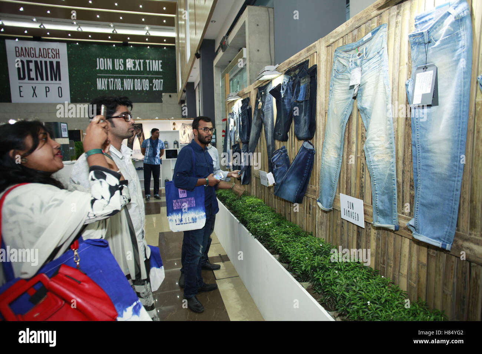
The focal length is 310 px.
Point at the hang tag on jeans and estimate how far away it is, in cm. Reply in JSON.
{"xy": [425, 86], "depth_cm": 149.3}
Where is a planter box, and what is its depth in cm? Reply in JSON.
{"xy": [265, 274], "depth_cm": 244.7}
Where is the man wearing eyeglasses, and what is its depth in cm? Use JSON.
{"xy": [130, 174], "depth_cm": 175.9}
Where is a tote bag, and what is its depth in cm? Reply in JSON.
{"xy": [185, 206], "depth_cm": 264.3}
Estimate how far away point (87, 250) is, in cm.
121.0
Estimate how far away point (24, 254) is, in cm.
110.3
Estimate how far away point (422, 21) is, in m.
1.499
